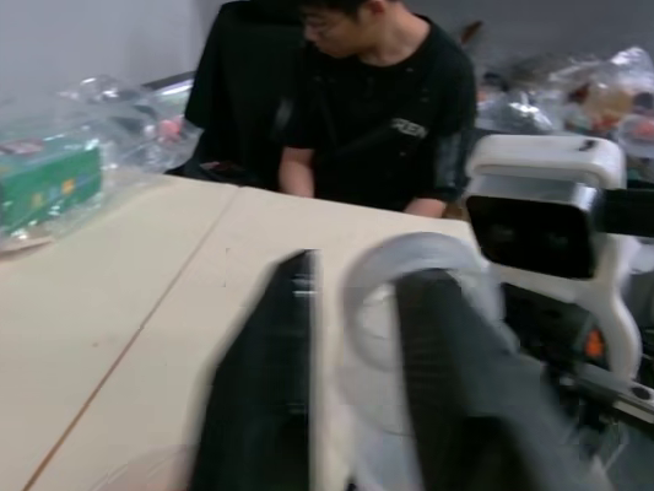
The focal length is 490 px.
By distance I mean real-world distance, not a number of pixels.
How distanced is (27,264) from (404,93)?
0.68 metres

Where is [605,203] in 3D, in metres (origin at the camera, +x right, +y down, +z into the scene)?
(0.088, -0.013, 0.154)

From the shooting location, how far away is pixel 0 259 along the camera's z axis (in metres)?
0.47

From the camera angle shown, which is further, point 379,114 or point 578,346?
point 379,114

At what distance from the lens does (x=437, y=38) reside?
2.871 feet

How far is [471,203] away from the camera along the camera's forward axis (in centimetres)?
16.8

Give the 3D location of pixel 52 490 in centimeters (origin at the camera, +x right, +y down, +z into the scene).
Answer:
(-16.6, 14.8, 28.4)

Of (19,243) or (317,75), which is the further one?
(317,75)

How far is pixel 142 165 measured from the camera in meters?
0.66

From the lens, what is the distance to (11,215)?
460 mm

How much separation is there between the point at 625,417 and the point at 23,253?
20.83 inches

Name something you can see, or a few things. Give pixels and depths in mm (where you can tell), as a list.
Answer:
- black shirt (372,104): 899 mm
- pale ring (385,328)

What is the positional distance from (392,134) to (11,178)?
25.49 inches

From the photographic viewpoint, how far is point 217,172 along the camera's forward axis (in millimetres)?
987

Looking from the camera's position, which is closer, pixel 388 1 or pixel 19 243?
pixel 19 243

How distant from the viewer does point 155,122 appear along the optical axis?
65.1 cm

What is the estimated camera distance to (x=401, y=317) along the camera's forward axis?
83 millimetres

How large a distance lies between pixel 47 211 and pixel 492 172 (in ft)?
1.62
